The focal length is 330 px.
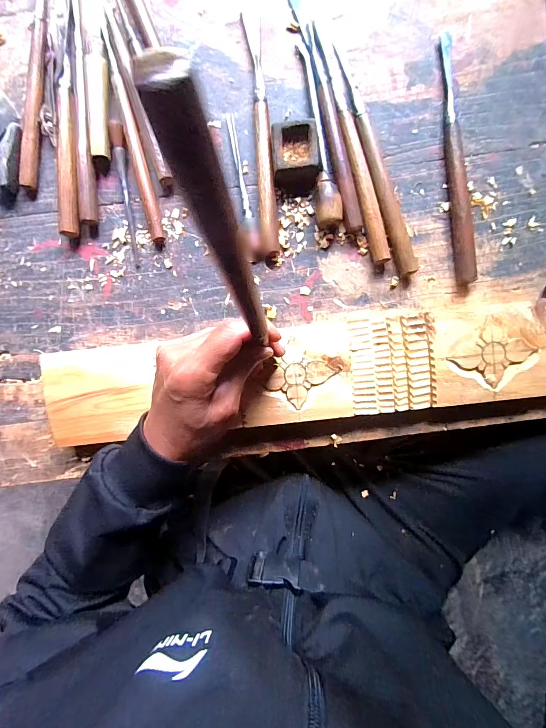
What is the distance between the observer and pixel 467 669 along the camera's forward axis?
86.4cm

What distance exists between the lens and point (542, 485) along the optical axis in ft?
2.821

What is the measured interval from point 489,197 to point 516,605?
1.061 meters

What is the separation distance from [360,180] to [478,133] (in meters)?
0.141

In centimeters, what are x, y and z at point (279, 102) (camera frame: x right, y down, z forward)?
(0.7, -28.0, 34.9)

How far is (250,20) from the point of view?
341mm

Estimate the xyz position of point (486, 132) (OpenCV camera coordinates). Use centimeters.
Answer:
(22.8, -24.6, 34.7)

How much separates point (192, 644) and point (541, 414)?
398 millimetres

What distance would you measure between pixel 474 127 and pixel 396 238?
0.490 ft

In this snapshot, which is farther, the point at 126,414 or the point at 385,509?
the point at 385,509

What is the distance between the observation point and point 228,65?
13.72 inches

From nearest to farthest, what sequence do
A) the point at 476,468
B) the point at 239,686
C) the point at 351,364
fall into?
the point at 239,686 < the point at 351,364 < the point at 476,468

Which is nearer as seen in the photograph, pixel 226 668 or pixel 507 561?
pixel 226 668

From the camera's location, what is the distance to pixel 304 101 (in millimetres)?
349

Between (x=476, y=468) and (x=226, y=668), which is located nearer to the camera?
(x=226, y=668)

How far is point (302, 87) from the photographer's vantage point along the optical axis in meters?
0.347

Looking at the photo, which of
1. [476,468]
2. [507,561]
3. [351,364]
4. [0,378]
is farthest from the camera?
[507,561]

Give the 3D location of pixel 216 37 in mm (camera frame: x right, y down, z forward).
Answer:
(-60, -347, 346)

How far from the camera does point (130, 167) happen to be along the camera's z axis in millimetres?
350

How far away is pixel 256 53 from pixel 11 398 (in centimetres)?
45.7

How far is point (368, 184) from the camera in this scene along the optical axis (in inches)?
13.25

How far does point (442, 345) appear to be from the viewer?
329 mm

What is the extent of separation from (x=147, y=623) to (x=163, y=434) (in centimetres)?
14.2
